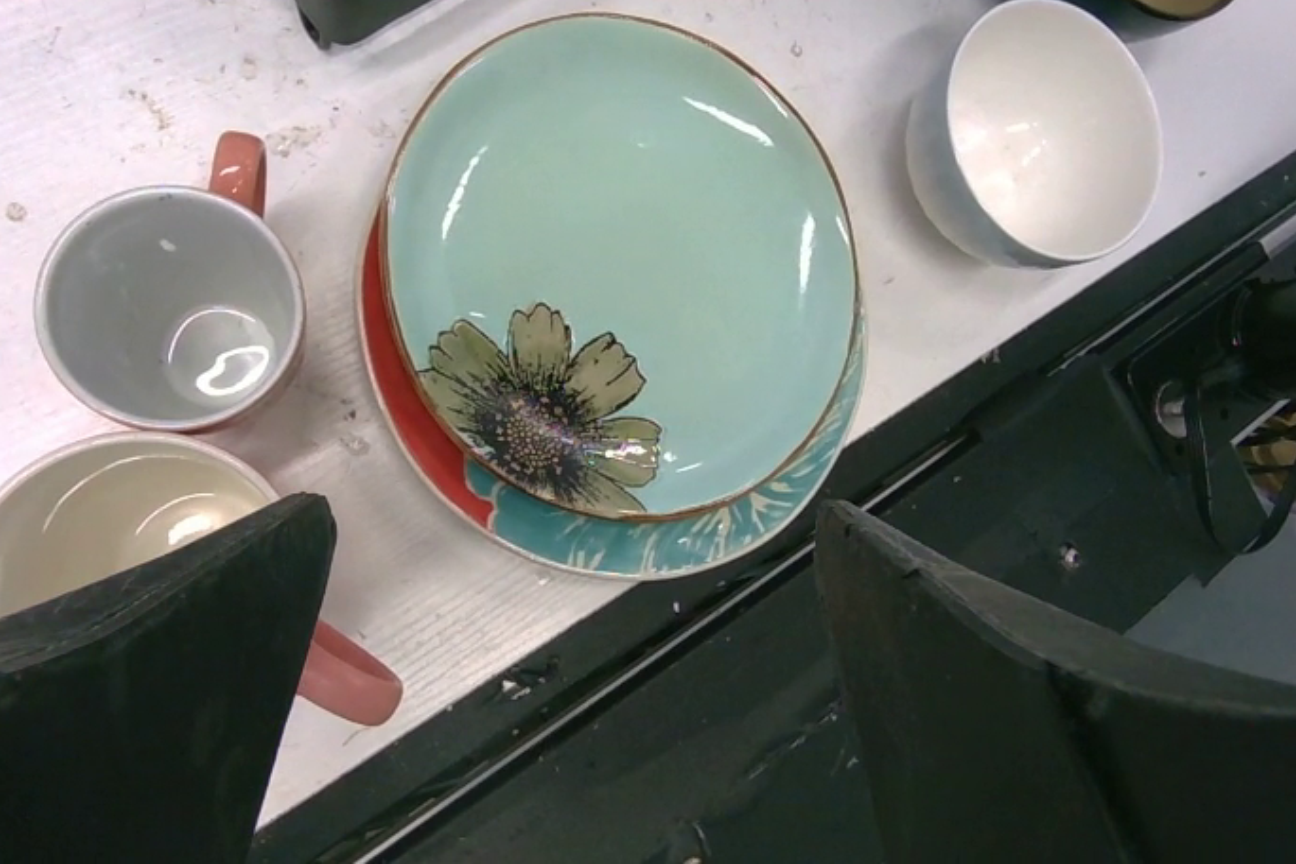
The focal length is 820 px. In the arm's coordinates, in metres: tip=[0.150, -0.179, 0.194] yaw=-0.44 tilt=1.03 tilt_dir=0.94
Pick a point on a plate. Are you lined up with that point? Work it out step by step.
Plate: at (623, 286)
Spot straight below the gripper: (458, 514)
Offset right in the picture: about 0.067 m
Offset up in the picture: about 0.093 m
Picture right, in the arm's axes = (cos(yaw), sin(yaw)) = (cos(-0.44), sin(-0.44)) = (0.905, -0.426)
Picture up, in the arm's axes = (-sin(yaw), cos(yaw)) = (0.426, 0.905)
Move = offset right * picture right + offset up * picture up = 0.067 * (0.905, -0.426) + 0.093 * (0.426, 0.905) = (0.100, 0.056) m
Target = tip + move = (0.150, -0.179) + (0.100, 0.056) = (0.250, -0.123) m
Distance to move = sqrt(0.100^2 + 0.056^2) = 0.115 m
Lined up (within 0.02 m)? 0.115 >= 0.02, so no
